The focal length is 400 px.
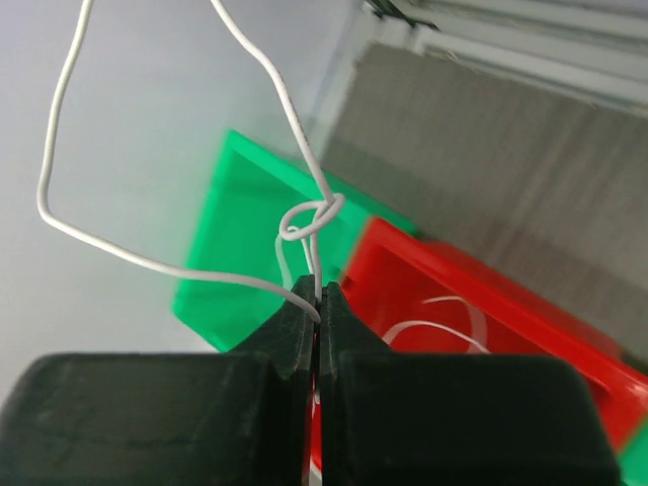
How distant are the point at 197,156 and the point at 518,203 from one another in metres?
0.207

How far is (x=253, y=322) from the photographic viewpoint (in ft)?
1.116

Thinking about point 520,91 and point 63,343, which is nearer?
point 520,91

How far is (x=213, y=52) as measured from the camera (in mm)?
246

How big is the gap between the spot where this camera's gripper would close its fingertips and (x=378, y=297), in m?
0.067

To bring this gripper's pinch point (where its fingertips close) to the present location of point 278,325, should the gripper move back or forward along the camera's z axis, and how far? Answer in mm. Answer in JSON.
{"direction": "back", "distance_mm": 51}

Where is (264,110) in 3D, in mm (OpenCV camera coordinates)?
(-45, -98, 295)

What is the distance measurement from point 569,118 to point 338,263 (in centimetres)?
14.1

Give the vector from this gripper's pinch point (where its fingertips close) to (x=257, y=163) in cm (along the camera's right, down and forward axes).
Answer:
(-3.7, -6.4, 8.1)

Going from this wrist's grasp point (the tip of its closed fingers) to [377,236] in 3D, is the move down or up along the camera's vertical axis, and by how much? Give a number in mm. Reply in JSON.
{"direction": "up", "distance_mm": 21}

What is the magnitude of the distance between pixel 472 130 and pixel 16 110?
243mm

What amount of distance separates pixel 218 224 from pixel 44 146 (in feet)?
0.347

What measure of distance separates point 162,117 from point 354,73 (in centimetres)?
13.7

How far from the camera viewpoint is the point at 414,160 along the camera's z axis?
25.7 centimetres

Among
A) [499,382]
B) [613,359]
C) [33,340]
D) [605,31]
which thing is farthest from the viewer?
[33,340]

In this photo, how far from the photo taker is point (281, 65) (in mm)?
285

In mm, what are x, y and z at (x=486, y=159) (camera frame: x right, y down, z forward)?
(93, -48, 229)

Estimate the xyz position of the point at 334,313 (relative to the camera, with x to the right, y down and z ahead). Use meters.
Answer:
(0.002, 0.019, 0.108)

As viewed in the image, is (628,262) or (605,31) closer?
(628,262)

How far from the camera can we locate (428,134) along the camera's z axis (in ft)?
0.823

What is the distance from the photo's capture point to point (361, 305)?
0.200 m

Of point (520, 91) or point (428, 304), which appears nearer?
point (520, 91)

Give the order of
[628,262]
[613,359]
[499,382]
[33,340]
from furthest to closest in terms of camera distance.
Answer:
[33,340] → [628,262] → [613,359] → [499,382]

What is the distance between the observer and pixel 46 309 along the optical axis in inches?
10.01

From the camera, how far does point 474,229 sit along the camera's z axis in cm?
23.3

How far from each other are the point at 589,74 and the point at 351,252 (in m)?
0.162

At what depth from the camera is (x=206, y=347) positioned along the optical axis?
0.378 m
